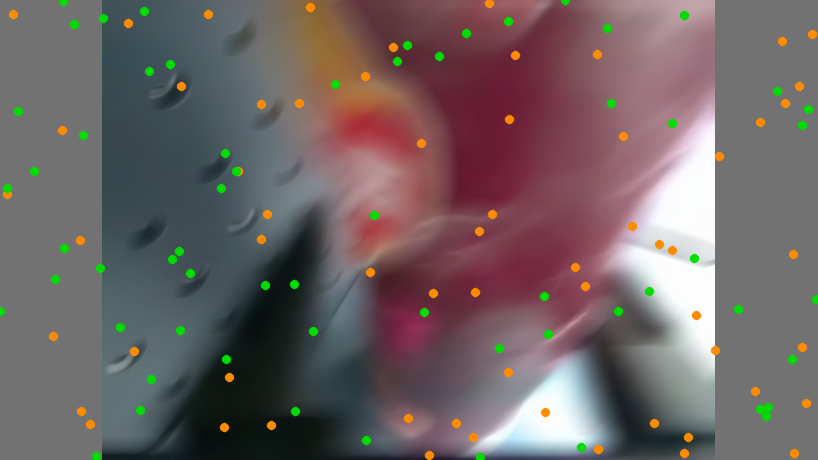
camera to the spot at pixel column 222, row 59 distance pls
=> roughly 4 inches
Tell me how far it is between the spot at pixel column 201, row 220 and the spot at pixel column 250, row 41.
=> roughly 2 inches
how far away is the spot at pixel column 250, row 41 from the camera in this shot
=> roughly 4 inches
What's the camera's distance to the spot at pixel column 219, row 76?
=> roughly 4 inches
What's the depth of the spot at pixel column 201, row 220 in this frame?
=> roughly 5 inches
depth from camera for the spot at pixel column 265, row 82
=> roughly 5 inches
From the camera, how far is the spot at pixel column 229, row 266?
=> roughly 6 inches
